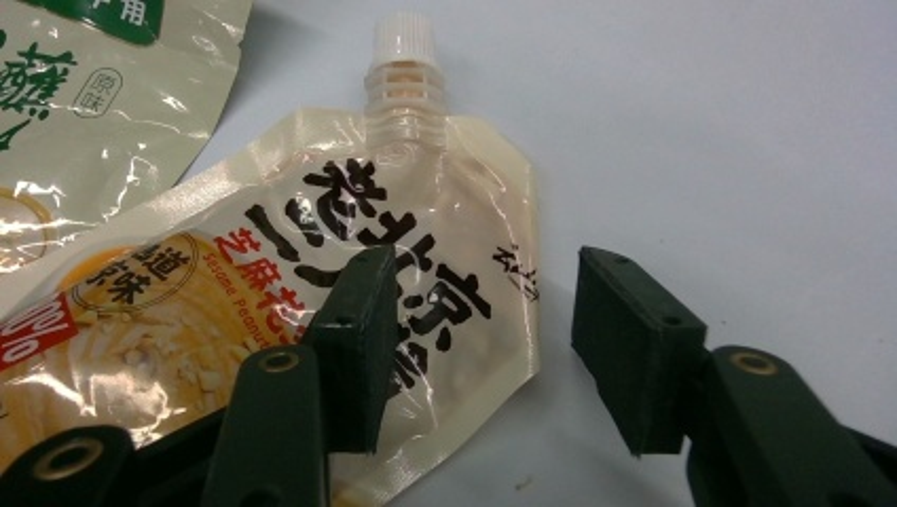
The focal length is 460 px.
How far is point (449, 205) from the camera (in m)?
0.120
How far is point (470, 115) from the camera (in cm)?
14.0
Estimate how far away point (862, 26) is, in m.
0.160
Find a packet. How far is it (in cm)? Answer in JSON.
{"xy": [195, 284], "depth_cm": 9.8}
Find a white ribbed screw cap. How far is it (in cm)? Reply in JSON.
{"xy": [403, 34], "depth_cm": 14.2}
